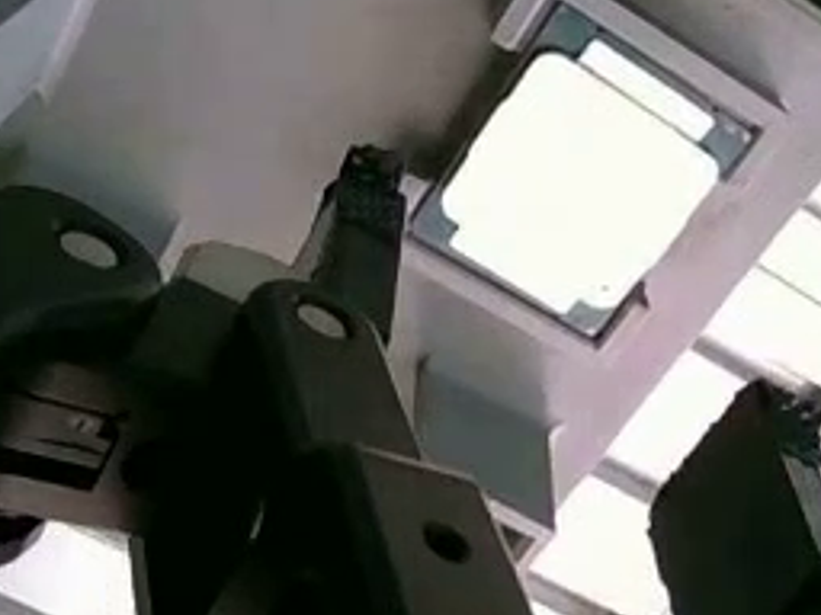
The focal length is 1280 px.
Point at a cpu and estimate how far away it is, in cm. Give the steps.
Pixel: (588, 180)
Endpoints: (507, 283), (636, 103)
Span in the image = √((636 − 507)² + (283 − 103)²) = 221 px
Physical span ≈ 4.3 cm
Distance = focal length × physical span / span in the image = 1280 × 4.3 / 221 = 24.9 cm
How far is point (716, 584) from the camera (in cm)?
14.1
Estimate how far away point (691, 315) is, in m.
0.276
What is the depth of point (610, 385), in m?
0.285
